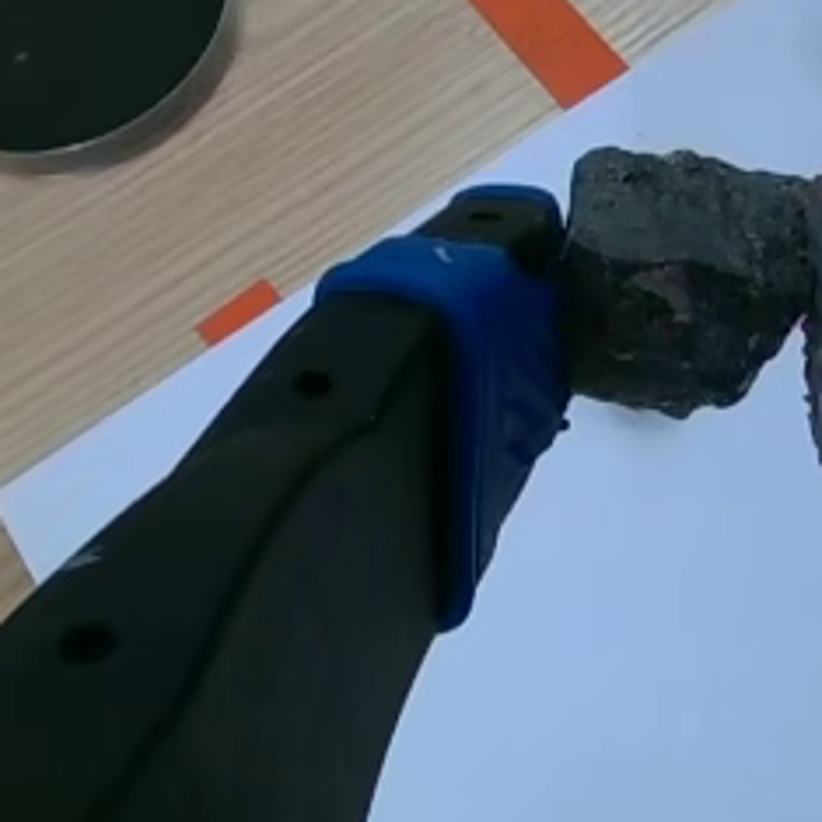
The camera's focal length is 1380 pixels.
Q: Give the depth of the grey mineral chunk at (687, 281) relative to the camera.
A: Approximately 13.8 centimeters.
Q: The grey mineral chunk at (687, 281) less wide than 1 centimeter? Return a boolean.
A: False
